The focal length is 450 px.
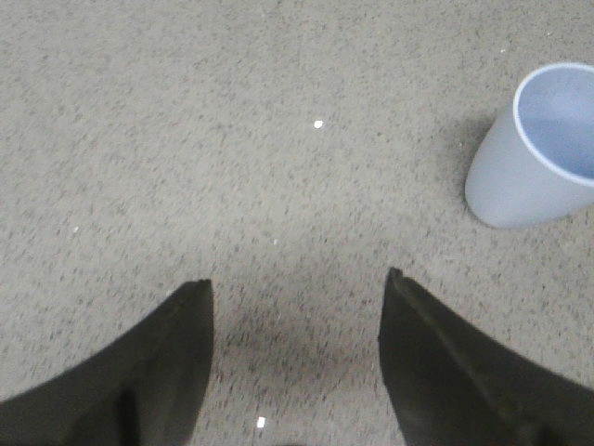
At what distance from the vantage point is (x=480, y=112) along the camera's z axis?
0.37 m

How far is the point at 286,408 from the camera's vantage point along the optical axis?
27.9cm

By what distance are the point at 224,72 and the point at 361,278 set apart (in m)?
0.20

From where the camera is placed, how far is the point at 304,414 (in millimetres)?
278

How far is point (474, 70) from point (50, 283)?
36.3cm

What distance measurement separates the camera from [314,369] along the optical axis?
0.29 metres

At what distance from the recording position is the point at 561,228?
1.091 ft

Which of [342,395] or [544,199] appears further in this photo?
[342,395]

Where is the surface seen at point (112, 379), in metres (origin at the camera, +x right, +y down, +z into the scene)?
(-0.029, 0.028, 0.072)

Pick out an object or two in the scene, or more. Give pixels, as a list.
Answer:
- blue cup [537,148]

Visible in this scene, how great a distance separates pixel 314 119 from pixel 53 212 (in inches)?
7.98

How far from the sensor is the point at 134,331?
8.9cm

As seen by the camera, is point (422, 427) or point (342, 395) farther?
point (342, 395)

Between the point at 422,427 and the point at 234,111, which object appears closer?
the point at 422,427

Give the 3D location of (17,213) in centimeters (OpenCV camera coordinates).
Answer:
(-19.7, 0.8, 32.2)

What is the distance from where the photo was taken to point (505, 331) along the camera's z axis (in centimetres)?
30.2

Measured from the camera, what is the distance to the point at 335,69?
0.38m

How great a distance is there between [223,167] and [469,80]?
21.7 cm
